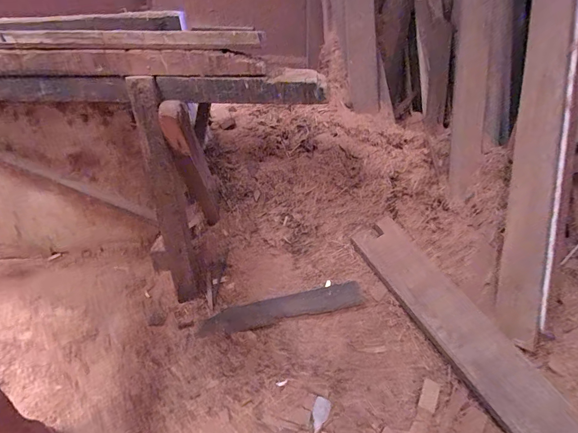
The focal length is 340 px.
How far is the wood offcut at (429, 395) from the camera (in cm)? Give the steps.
Edges: (433, 380), (425, 410)
Actual span ≈ 7.3 cm
Span in pixels = √((433 − 425)² + (410 − 380)²) = 31 px
Depth = focal length × actual span / span in pixels = 340 × 7.3 / 31 = 80.1 cm
